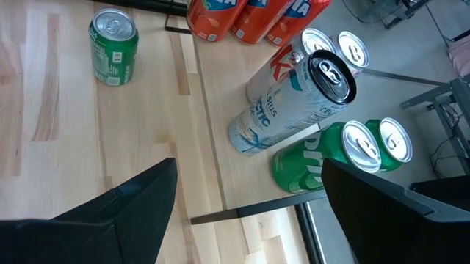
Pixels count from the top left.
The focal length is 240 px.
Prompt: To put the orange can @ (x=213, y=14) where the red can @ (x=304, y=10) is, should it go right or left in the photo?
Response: right

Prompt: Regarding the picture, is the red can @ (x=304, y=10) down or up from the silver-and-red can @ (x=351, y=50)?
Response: up

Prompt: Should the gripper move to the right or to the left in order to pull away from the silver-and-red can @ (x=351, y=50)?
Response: left

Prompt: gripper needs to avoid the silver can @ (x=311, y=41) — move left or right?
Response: left

